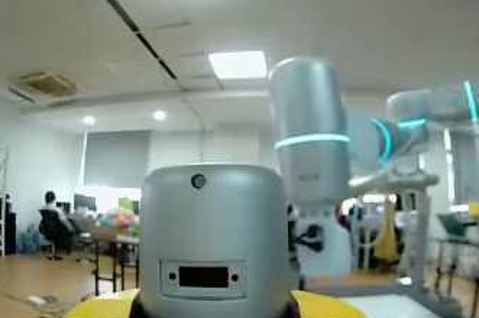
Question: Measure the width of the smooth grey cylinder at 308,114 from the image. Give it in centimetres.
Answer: Around 9.2 centimetres.

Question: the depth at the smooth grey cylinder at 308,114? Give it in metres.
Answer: Around 0.362 metres.

